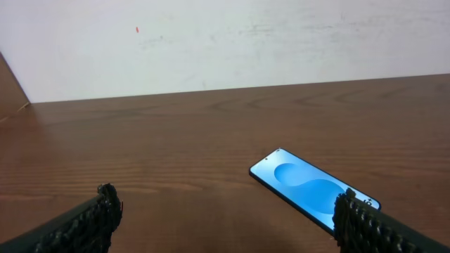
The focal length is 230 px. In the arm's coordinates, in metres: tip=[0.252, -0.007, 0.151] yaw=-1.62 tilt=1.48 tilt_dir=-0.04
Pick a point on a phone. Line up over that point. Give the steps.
Phone: at (310, 189)
Going straight down, the gripper lands: below the picture
Offset right in the picture ≈ 0.101 m
Offset up in the picture ≈ 0.148 m
Picture right, in the arm's axes = (cos(yaw), sin(yaw)) = (cos(-1.62), sin(-1.62)) = (-0.049, -0.999)
Picture up, in the arm's axes = (-sin(yaw), cos(yaw)) = (0.999, -0.049)
Move = offset right · picture right + offset up · picture up = 0.101 · (-0.049, -0.999) + 0.148 · (0.999, -0.049) = (0.143, -0.108) m
New position = tip + move = (0.252, -0.007) + (0.143, -0.108) = (0.395, -0.115) m
Length of the move = √(0.143² + (-0.108)²) = 0.179 m
Lined up already (within 0.02 m)? 0.179 ≥ 0.02, so no
